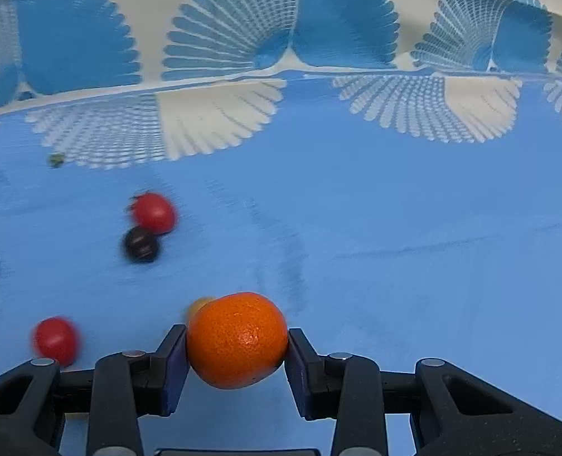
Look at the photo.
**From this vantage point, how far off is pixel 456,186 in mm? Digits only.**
340

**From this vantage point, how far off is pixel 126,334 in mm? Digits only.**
241

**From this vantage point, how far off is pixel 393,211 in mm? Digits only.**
318

